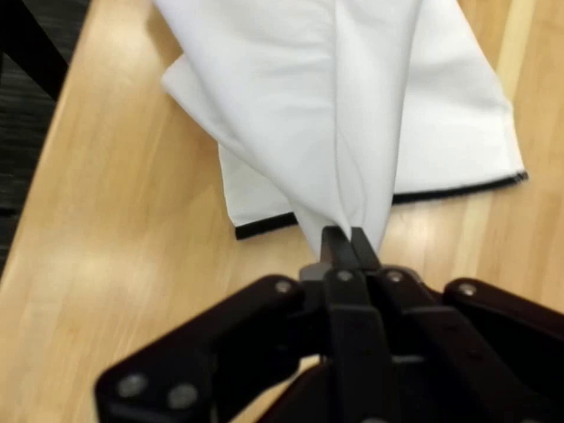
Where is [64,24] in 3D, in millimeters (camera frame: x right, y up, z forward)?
(-646, 554, 1260)

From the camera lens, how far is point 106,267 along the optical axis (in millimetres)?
367

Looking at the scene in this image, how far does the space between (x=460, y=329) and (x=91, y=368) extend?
34.9 cm

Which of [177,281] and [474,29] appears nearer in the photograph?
[177,281]

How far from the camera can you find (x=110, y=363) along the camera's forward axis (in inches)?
14.33

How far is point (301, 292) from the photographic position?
4.70 inches

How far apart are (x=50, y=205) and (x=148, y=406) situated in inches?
13.10

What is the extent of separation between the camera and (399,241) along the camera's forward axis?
418 millimetres

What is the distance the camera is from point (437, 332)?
95 mm

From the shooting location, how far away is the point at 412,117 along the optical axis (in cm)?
39.6

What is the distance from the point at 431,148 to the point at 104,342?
0.339 meters

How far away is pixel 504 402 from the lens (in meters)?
0.073

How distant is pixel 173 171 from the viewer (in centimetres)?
38.2

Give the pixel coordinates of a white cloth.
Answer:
(292,100)

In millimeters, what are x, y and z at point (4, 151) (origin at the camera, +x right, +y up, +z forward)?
(-777, 169, 1185)

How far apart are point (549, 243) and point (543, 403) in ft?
1.439

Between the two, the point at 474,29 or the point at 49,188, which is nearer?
the point at 49,188

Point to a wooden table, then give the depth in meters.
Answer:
(116, 253), 0.369 meters
